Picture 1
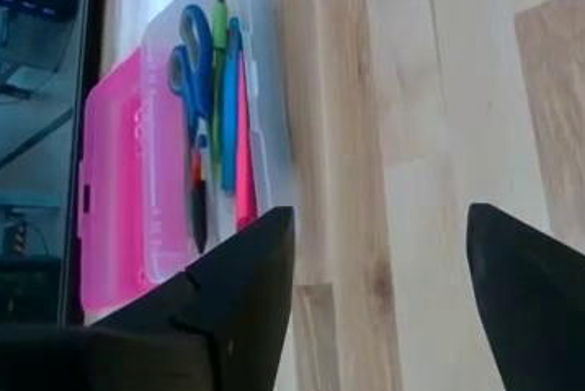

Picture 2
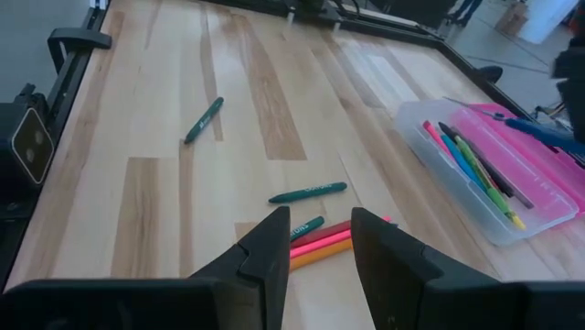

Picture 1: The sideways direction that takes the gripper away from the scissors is right.
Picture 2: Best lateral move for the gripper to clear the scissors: left.
